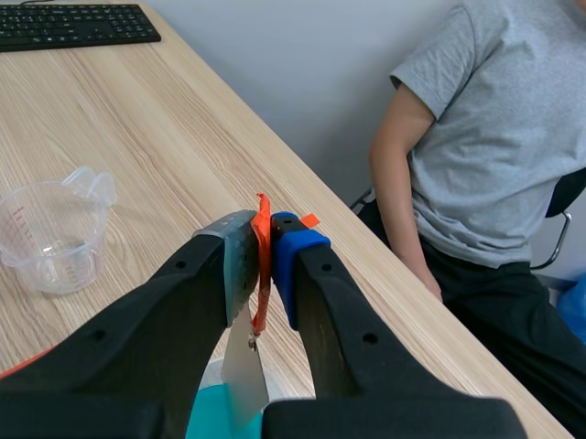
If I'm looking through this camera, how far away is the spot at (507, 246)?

Somewhere near 30.0 in.

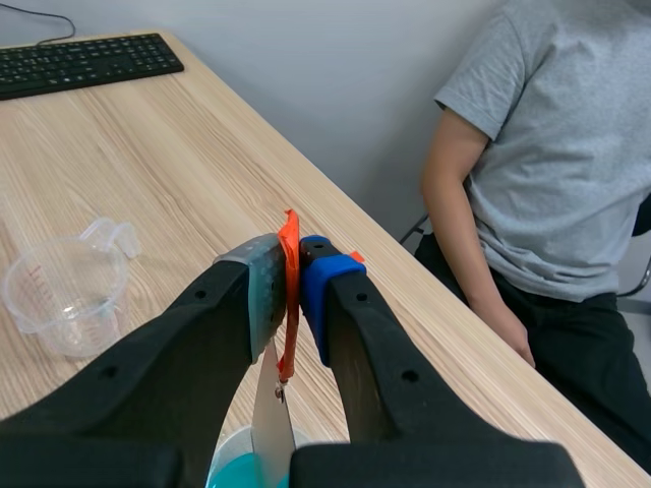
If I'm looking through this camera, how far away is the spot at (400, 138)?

Somewhere near 38.4 in.

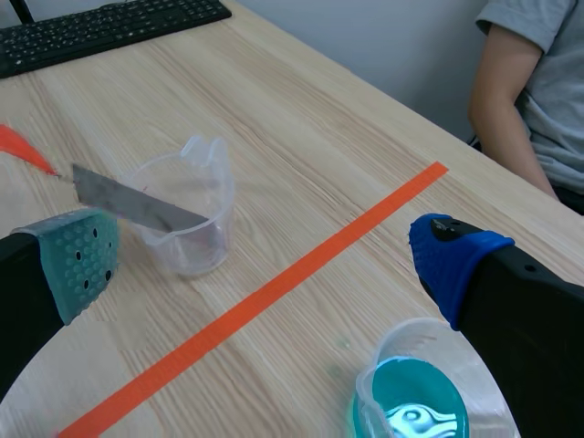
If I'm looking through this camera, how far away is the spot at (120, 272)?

Somewhere near 13.4 in.

